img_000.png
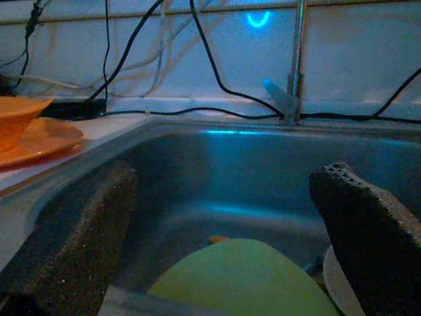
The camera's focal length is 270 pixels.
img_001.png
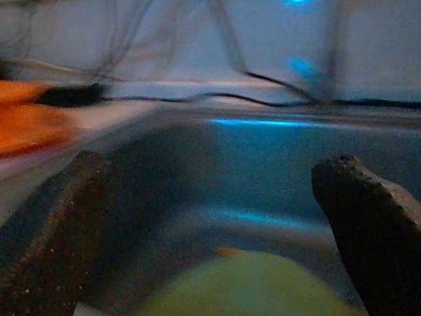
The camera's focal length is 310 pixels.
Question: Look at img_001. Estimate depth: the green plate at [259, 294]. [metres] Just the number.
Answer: 0.347

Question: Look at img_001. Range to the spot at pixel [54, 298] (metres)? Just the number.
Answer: 0.062

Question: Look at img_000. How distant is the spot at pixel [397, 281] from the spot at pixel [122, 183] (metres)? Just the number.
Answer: 0.078

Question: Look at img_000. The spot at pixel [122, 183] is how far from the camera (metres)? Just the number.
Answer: 0.083

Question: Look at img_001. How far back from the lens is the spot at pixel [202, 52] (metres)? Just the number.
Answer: 0.512

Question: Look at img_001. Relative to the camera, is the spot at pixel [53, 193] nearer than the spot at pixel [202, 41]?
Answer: Yes

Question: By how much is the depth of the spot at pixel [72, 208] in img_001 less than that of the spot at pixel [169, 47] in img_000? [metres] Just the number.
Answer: 0.443

